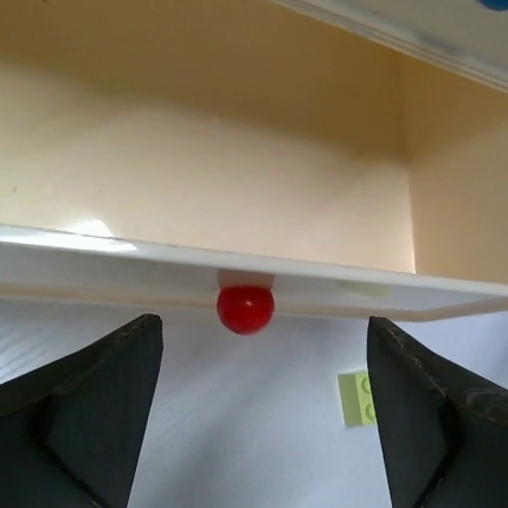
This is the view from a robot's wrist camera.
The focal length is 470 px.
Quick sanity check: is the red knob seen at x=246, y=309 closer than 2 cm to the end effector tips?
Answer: Yes.
